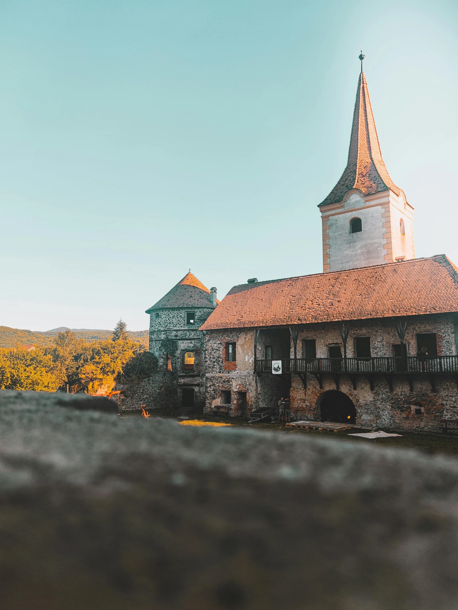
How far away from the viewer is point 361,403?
20.0m

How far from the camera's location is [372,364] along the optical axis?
19.3 meters

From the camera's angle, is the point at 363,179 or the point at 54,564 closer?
the point at 54,564

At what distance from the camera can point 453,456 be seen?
120 centimetres

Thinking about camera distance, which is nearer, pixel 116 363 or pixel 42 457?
pixel 42 457

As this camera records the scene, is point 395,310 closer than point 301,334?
Yes

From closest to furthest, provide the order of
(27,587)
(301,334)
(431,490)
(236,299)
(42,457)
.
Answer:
(27,587) < (431,490) < (42,457) < (301,334) < (236,299)

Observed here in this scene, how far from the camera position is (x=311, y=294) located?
24.1 metres

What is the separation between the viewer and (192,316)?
33.6 m

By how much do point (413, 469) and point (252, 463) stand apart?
41 centimetres

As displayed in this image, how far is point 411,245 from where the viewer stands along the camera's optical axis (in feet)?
101

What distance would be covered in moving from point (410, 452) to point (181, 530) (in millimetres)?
670

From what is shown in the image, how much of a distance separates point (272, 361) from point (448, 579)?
73.4 ft

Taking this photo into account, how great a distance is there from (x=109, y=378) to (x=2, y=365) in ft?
26.9

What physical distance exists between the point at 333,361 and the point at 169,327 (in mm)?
16513

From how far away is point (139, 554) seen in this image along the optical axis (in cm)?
75

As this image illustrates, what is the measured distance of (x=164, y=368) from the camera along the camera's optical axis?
32938 mm

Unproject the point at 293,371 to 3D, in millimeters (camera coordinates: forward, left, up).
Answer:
(21969, -3706, -3833)

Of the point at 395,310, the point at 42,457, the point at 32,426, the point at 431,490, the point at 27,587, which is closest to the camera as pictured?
the point at 27,587

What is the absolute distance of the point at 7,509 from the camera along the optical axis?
2.85ft

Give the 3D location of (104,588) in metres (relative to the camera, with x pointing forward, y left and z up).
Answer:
(0.70, 0.23, -0.52)

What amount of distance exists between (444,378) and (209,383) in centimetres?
1446

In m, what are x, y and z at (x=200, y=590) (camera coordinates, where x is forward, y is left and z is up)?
(0.68, 0.05, -0.51)
